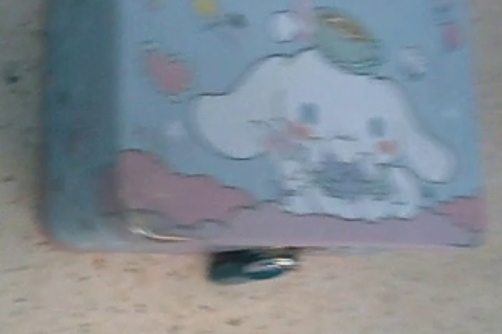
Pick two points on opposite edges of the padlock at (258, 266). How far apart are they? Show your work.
Physical size ≈ 3.8 cm
Edges: (209, 266), (297, 266)
Apparent size = 297 - 209 = 88 px
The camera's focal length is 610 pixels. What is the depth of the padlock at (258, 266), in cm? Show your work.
Distance = focal length · physical size / apparent size = 610 · 3.8 / 88 = 26.3 cm
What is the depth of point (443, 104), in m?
0.262
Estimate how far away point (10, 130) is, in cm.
22.4
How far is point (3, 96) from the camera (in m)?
0.224
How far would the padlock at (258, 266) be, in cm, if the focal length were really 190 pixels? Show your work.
Distance = focal length · physical size / apparent size = 190 · 3.8 / 88 = 8.2 cm
